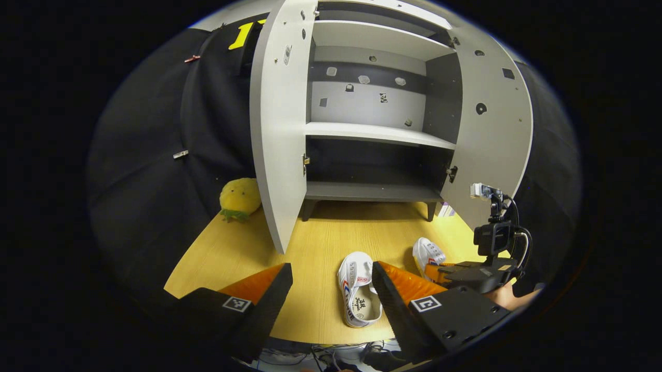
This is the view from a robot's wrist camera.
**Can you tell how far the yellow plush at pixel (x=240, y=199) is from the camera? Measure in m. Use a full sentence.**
Measured from the camera, the yellow plush at pixel (x=240, y=199) is 0.488 m away.

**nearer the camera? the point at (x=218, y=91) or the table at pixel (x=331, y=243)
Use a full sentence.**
Of the table at pixel (x=331, y=243) and the point at (x=218, y=91), the one nearer the lens is the table at pixel (x=331, y=243).

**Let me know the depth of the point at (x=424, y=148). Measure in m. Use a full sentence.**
Along the camera's viewing axis, the point at (x=424, y=148) is 0.609 m out.

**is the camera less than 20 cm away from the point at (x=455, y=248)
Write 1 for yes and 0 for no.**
0

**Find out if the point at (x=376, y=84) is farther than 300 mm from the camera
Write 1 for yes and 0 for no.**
1

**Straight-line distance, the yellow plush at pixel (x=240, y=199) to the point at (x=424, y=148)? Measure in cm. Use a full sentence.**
Taking depth into account, the yellow plush at pixel (x=240, y=199) and the point at (x=424, y=148) are 74.2 cm apart.

